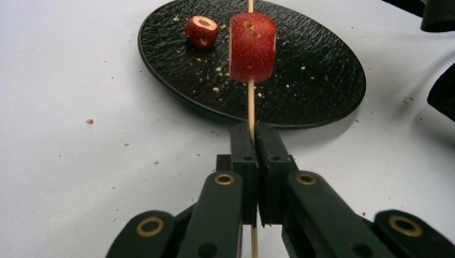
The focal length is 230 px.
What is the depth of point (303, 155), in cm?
16.9
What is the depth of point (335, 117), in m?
0.168
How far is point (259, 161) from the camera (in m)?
0.086
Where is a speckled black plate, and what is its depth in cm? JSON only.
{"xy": [311, 94], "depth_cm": 19.8}
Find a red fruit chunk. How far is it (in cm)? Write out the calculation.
Position in the image: (201, 27)
Endpoints: (186, 27), (216, 37)
Span in the image = √((216 − 186)² + (37 − 27)²) = 32 px
True span ≈ 2.8 cm
Distance from the camera = focal length × true span / span in the image = 230 × 2.8 / 32 = 20.1 cm
